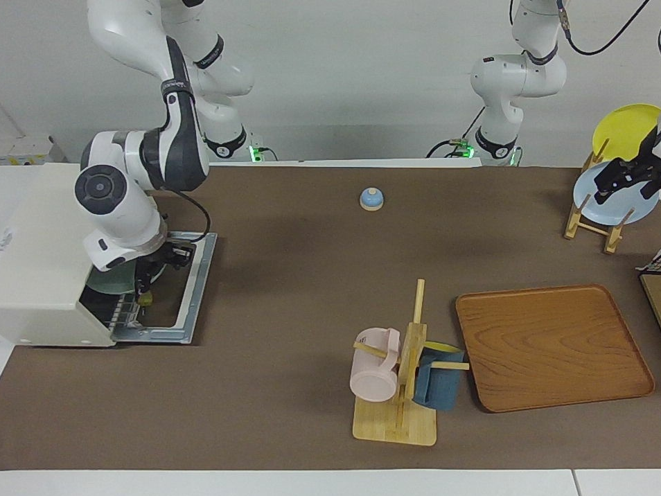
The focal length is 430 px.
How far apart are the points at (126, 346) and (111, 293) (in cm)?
11.9
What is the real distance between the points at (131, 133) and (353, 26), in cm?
112.3
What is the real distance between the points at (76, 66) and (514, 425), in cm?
188.7
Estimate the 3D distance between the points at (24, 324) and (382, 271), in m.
0.727
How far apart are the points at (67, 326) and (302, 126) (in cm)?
132.7
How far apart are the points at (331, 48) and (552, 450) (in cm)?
146.5
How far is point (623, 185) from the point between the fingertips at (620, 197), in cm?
7.6
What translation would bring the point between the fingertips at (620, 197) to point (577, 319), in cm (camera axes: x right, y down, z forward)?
2.4, 25.2, 19.8
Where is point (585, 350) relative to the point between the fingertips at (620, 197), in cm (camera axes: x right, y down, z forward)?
2.0, 31.2, 15.5
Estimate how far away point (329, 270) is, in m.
1.038
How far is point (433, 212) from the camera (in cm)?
115.0
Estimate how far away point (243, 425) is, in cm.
82.5
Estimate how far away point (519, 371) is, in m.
0.890
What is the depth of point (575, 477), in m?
0.781
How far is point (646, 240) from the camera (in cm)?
110.5
